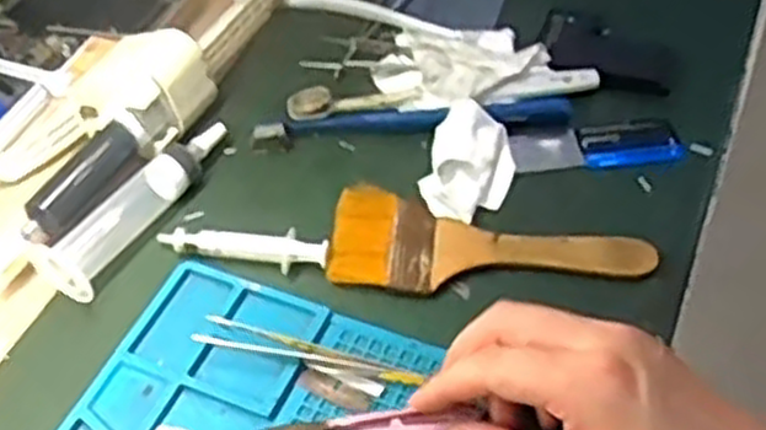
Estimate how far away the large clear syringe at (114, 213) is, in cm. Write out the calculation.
Edge pixels: (28, 260), (227, 129)
Actual size across the line of sight: about 13.4 cm
Apparent size = sqrt((227 - 28)^2 + (260 - 129)^2) = 238 px
Focal length: about 910 px
Depth = focal length * actual size / apparent size = 910 * 13.4 / 238 = 51.2 cm
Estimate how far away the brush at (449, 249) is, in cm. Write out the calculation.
Edge pixels: (332, 226), (656, 270)
Actual size across the line of sight: about 17.3 cm
Apparent size = sqrt((656 - 332)^2 + (270 - 226)^2) = 327 px
Depth = focal length * actual size / apparent size = 910 * 17.3 / 327 = 48.1 cm
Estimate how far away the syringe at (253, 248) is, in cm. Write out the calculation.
Edge pixels: (159, 242), (327, 254)
Actual size across the line of sight: about 9.1 cm
Apparent size = sqrt((327 - 159)^2 + (254 - 242)^2) = 168 px
Depth = focal length * actual size / apparent size = 910 * 9.1 / 168 = 49.3 cm
